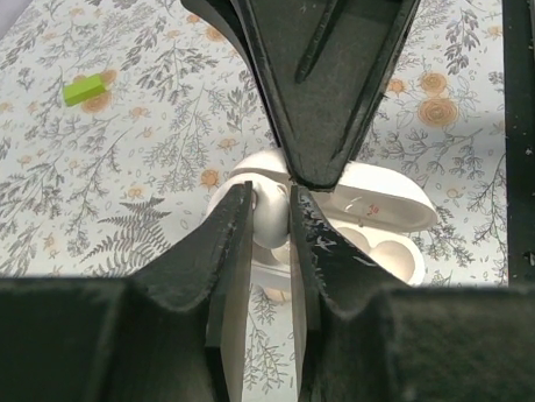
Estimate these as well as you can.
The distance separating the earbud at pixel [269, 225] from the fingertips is 10 millimeters.
